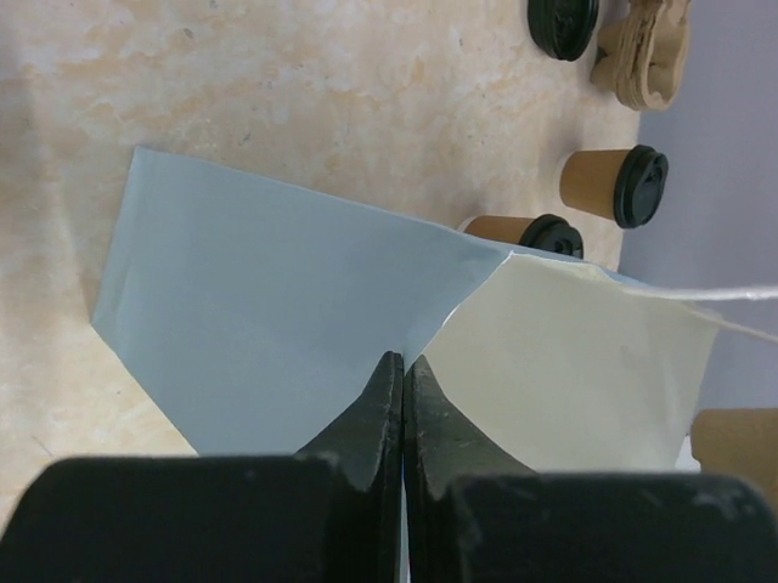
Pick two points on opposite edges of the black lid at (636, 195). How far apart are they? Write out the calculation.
Actual size ~ 8.4 cm
Edge pixels: (629, 227), (649, 147)
Apparent size = sqrt((649 - 629)**2 + (227 - 147)**2) = 82 px
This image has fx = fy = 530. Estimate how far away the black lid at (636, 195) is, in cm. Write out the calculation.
Distance from the camera = focal length * actual size / apparent size = 530 * 8.4 / 82 = 54.3 cm
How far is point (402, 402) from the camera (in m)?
0.108
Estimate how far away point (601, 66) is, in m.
0.593
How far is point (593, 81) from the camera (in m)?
0.609
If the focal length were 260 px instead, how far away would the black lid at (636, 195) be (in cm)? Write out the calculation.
Distance from the camera = focal length * actual size / apparent size = 260 * 8.4 / 82 = 26.6 cm
